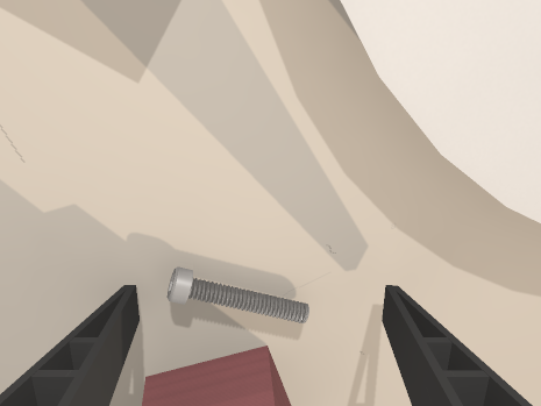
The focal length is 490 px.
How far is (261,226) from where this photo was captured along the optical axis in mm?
128

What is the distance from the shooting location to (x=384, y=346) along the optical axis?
0.157 m

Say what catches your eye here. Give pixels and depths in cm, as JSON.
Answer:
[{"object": "bolt", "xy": [233, 297], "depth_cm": 13.1}]

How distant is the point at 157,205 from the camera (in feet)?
0.400

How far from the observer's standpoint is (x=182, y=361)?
152 millimetres

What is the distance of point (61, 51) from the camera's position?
101mm

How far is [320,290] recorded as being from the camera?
14.2cm

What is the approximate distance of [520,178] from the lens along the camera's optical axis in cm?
11.1

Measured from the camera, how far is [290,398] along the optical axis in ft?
0.545

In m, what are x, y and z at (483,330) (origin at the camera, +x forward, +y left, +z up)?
(0.158, -0.068, -0.041)

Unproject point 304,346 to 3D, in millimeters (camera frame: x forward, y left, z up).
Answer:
(153, -10, -45)
